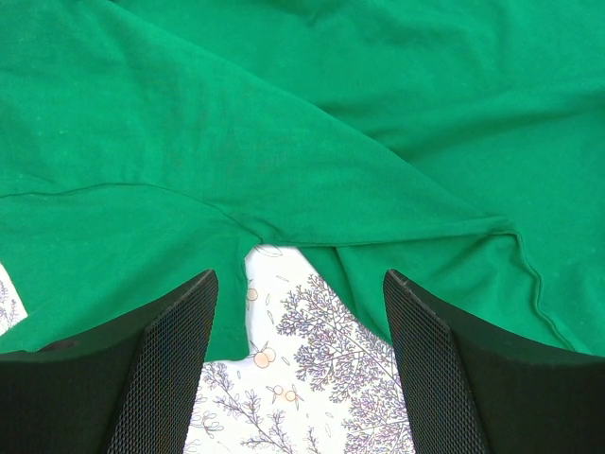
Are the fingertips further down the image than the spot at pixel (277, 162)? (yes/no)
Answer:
Yes
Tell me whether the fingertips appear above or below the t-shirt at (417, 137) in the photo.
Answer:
Below
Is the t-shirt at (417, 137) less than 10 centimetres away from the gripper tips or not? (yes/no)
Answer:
No
